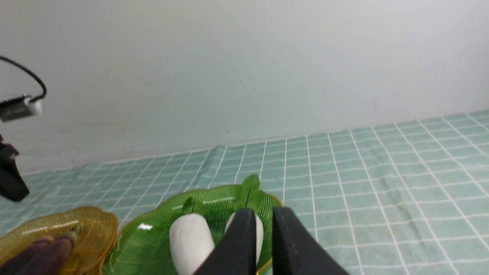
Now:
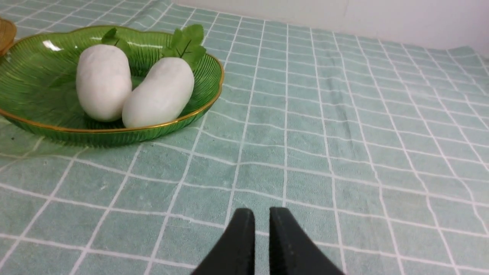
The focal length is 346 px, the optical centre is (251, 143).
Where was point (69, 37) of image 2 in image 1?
[157, 212]
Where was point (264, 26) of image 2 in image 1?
[307, 141]
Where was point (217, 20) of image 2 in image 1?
[266, 150]
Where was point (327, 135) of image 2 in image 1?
[397, 241]
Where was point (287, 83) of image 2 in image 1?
[344, 195]
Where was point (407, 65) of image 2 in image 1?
[454, 139]
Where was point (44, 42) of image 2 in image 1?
[140, 225]
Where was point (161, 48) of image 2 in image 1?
[229, 199]
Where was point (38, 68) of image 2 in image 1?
[139, 247]
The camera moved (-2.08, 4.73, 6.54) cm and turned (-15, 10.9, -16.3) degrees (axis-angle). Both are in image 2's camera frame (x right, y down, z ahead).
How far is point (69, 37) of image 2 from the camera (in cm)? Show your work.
Match in image 1: (157, 212)
Lens distortion: small
Corrected for the turn = (157, 212) rotated by (15, -10.9, 16.3) degrees = (79, 82)
Shift in y = 82 - 37 = 45 px
Pixels from centre = 82 - 143 = -61 px
Depth = (focal length * move down - pixels from centre * move ahead) / shift = (346 * 4.73 - (-61) * 6.54) / 45 = (1636.58 - (-398.94)) / 45 = 2035.52 / 45 = 45.2 cm
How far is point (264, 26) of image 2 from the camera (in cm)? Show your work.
Match in image 1: (307, 141)
Lens distortion: small
Corrected for the turn = (307, 141) rotated by (15, -10.9, 16.3) degrees = (253, 57)
Shift in y = 57 - 26 = 31 px
Pixels from centre = 57 - 143 = -86 px
Depth = (focal length * move down - pixels from centre * move ahead) / shift = (346 * 4.73 - (-86) * 6.54) / 31 = (1636.58 - (-562.44)) / 31 = 2199.02 / 31 = 70.9 cm
